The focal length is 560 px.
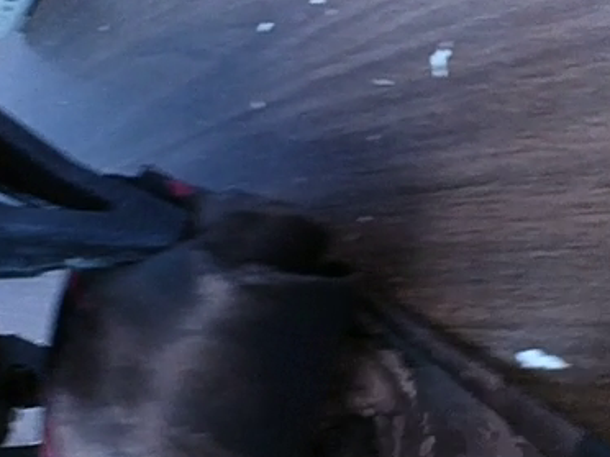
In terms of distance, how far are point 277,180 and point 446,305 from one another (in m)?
0.061

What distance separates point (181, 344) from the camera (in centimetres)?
9.1

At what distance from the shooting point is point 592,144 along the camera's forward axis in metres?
0.094

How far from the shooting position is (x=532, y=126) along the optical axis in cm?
10.3

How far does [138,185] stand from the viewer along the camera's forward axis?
119 mm

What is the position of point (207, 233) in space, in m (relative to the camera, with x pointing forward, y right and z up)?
(0.103, -0.018, -0.001)

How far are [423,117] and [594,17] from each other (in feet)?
0.145

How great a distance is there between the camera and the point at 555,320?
0.315 feet

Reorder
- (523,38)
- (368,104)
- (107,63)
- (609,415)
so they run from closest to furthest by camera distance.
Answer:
(609,415) → (523,38) → (368,104) → (107,63)

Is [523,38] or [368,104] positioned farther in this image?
[368,104]

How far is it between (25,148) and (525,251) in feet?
0.358

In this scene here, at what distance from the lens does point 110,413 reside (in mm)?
91

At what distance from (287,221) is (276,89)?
0.063 meters

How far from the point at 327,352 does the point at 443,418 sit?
0.027 m

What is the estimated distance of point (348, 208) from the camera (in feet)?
0.438

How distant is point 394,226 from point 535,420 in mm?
53

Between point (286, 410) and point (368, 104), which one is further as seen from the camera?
point (368, 104)

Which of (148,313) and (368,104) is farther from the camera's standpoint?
(368,104)

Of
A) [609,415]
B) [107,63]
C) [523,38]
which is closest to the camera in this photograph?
[609,415]

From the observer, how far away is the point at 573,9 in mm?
99

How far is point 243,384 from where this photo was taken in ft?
0.303

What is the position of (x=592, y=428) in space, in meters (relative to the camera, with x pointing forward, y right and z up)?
(0.088, 0.052, -0.037)

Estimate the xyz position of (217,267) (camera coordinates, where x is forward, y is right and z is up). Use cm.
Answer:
(9.5, -1.5, -0.7)
